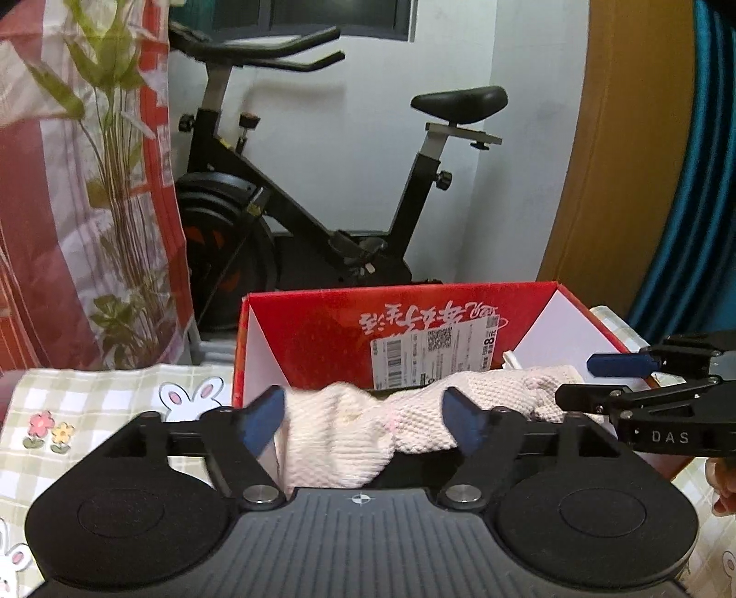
Report the depth value at the point at 512,388.
Answer:
23.6 centimetres
Which has the larger depth value, the white wall at 368,137 or the point at 411,297?
Answer:
the white wall at 368,137
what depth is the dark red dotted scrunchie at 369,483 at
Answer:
I don't see a dark red dotted scrunchie.
